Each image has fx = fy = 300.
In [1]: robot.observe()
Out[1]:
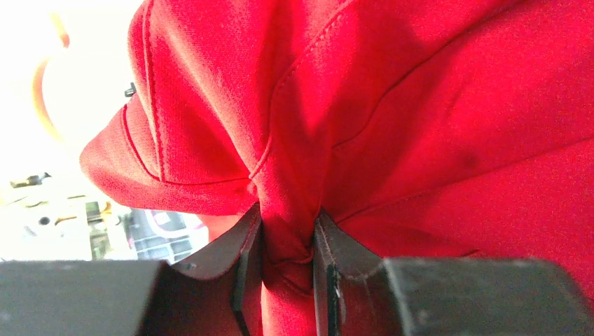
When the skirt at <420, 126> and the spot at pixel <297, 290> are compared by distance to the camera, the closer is the spot at pixel <297, 290>.
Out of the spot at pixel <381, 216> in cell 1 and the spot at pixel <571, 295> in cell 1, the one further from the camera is the spot at pixel <381, 216> in cell 1.
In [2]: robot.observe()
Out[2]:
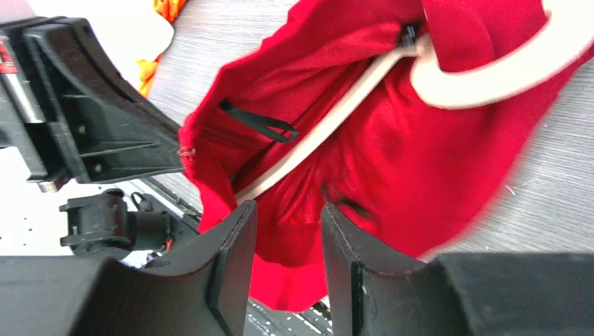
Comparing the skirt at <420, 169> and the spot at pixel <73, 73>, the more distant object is the skirt at <420, 169>.
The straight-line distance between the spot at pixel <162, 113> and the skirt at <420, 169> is 217 mm.
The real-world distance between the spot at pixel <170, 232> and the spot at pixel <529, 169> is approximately 465 mm.
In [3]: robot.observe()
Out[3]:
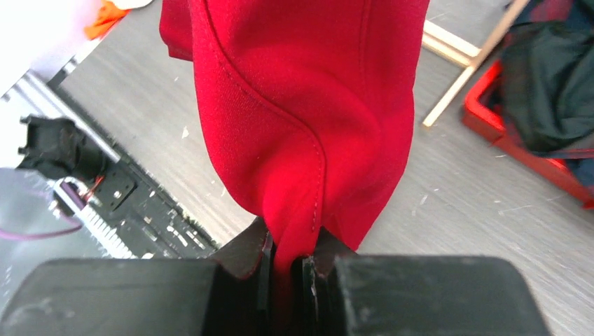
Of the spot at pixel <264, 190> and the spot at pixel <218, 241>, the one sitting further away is the spot at pixel <218, 241>.
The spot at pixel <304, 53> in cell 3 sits 96 mm from the camera.
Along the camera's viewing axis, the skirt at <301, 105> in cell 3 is 99 mm out.
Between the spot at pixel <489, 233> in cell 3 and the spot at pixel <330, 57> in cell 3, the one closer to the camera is the spot at pixel <330, 57> in cell 3.
